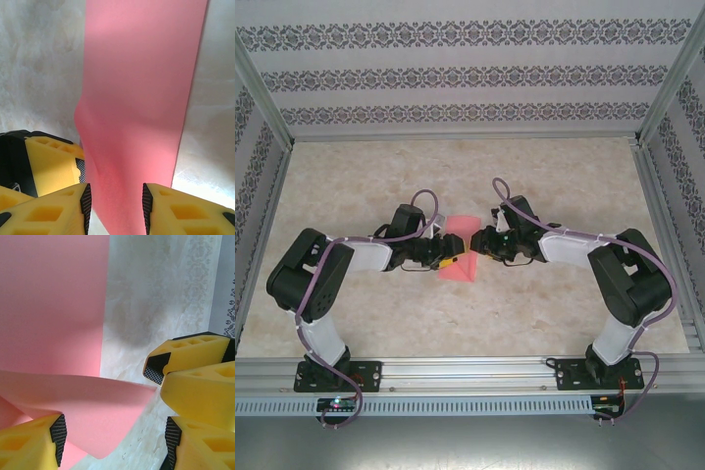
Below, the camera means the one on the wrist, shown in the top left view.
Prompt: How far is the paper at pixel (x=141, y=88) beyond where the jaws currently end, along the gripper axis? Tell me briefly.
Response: The gripper's remaining advance to be level with the paper at pixel (x=141, y=88) is 0.056 m.

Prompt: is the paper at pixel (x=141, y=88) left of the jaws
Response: no

